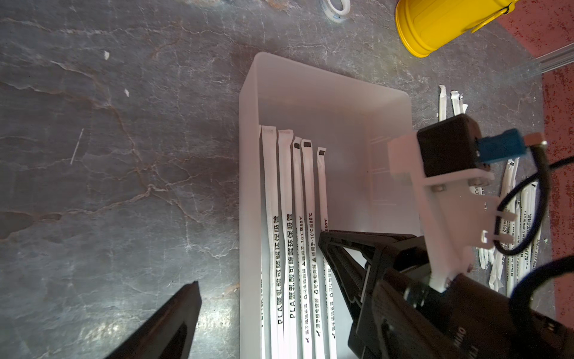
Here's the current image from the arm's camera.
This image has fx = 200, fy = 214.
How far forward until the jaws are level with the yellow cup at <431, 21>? About 276 mm.
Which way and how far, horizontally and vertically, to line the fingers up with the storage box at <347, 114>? 79 mm right and 41 mm up.
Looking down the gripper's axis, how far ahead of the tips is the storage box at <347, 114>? About 195 mm.
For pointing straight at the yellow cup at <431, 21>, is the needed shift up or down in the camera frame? Up.
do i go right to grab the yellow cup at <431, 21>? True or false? True.
